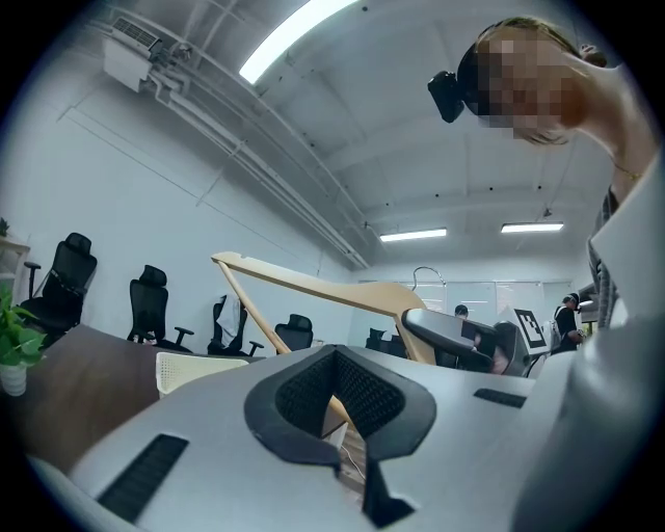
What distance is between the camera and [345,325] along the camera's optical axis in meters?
4.029

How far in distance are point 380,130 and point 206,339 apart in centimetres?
379.1

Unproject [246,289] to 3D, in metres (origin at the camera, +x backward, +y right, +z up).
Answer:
(-2.110, -1.215, -0.309)

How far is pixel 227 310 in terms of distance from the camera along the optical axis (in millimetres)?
1729

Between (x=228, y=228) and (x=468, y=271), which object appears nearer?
(x=228, y=228)

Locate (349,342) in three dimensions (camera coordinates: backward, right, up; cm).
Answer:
(-376.5, 47.7, -189.3)

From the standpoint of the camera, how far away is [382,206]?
334.8 cm

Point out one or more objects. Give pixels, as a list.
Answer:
- hanger [313, 286]
- basket [192, 369]

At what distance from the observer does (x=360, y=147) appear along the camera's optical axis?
2.184m

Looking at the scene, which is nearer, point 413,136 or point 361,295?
point 361,295

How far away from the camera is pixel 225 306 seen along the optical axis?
173.2 cm

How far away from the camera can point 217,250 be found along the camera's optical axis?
1.816 metres

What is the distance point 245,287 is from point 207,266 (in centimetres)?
60.3

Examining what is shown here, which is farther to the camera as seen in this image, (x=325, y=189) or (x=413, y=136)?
(x=325, y=189)

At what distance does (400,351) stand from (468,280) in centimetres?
212.6

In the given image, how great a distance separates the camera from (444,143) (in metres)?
1.722

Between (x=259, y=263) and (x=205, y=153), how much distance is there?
8.860ft

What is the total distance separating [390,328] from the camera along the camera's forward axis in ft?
11.028
